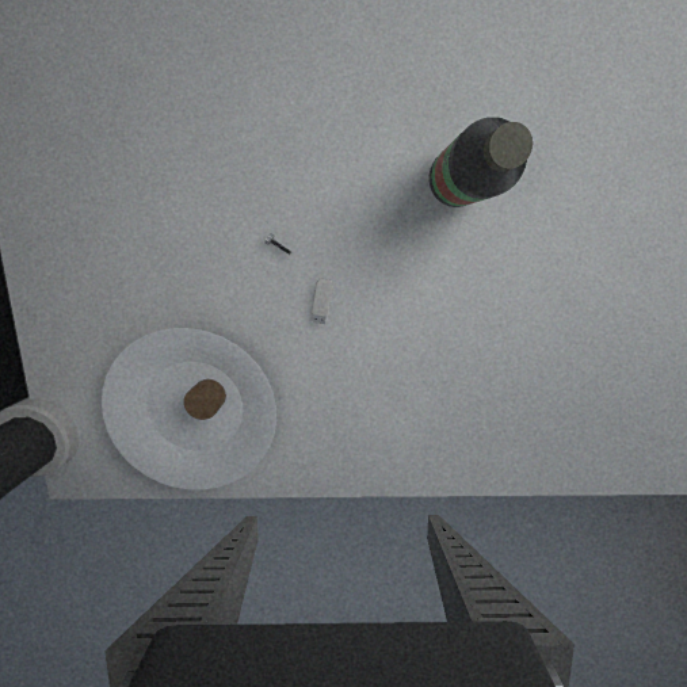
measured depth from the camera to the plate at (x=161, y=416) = 47.0cm
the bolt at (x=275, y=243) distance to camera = 41.5cm
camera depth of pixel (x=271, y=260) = 42.7cm
